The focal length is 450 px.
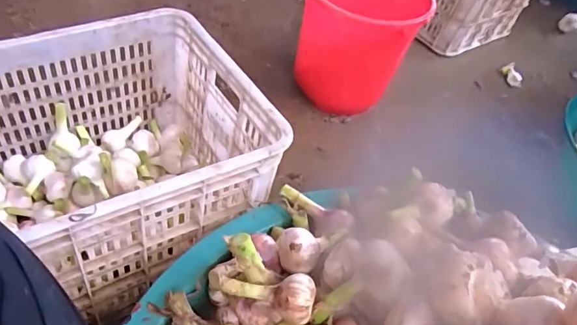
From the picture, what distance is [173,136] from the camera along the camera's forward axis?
0.901m

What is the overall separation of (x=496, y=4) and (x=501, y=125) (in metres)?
0.357

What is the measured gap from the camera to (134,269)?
618 mm

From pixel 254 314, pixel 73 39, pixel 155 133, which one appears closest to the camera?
pixel 254 314

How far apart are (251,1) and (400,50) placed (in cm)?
67.2

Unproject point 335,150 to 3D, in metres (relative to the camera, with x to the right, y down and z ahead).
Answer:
(0.102, -0.027, 1.075)

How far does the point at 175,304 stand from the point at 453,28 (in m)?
1.176

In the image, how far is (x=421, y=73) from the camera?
1368 mm

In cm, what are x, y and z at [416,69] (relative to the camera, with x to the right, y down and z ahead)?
(35.7, -26.2, 137.4)

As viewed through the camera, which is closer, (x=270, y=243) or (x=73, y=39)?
(x=270, y=243)

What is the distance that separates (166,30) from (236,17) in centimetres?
76.5

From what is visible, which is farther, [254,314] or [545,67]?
[545,67]

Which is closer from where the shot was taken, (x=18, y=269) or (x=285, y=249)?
(x=18, y=269)

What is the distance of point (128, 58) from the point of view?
0.773 meters

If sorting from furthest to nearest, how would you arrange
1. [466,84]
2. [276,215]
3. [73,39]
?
[466,84], [73,39], [276,215]

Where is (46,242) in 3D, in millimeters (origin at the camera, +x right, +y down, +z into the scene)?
(-260, 85, 451)

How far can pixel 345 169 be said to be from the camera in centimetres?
107.0

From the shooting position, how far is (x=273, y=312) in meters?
0.452

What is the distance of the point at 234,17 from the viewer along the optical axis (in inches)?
59.25

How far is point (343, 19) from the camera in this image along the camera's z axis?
3.178 feet

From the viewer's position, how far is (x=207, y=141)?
819mm

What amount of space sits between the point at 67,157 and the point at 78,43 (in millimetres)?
198

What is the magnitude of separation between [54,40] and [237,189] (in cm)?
36.9
